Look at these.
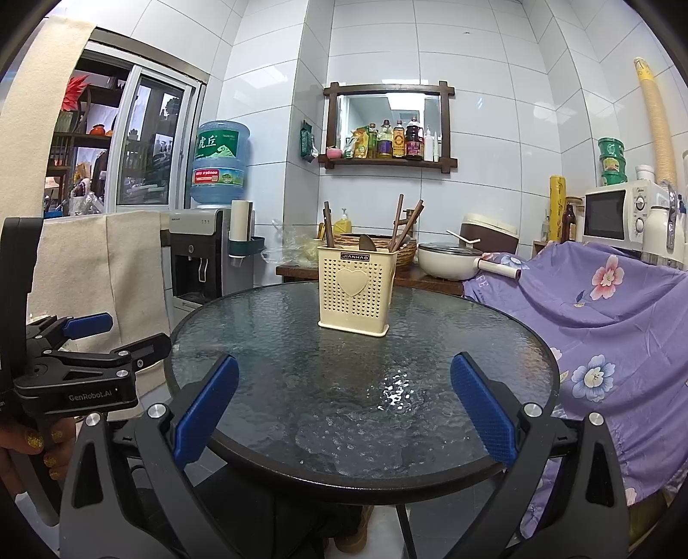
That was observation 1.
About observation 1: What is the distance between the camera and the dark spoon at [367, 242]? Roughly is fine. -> I'd say 51 centimetres.
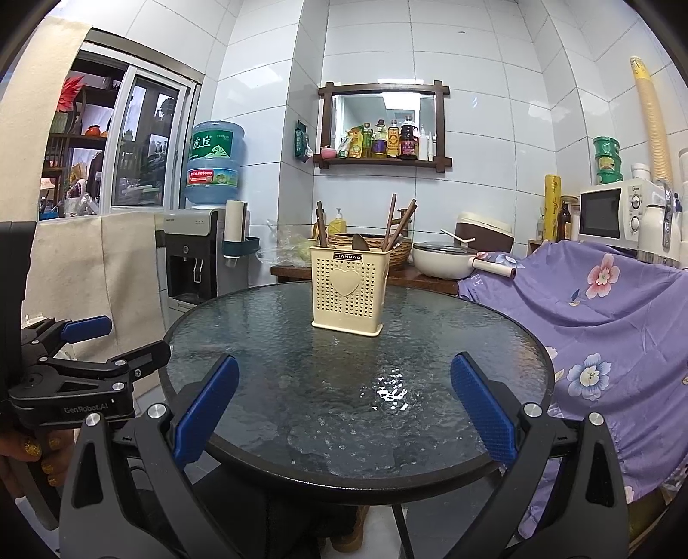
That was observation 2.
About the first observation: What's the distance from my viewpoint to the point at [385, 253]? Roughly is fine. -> Estimated at 44 centimetres.
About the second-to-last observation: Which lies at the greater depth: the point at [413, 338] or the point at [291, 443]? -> The farther one is the point at [413, 338].
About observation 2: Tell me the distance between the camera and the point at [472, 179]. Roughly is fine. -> 126 centimetres.
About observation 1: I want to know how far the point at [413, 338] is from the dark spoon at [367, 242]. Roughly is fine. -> Estimated: 20 centimetres.
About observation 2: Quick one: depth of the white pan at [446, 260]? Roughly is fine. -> I'd say 96 centimetres.
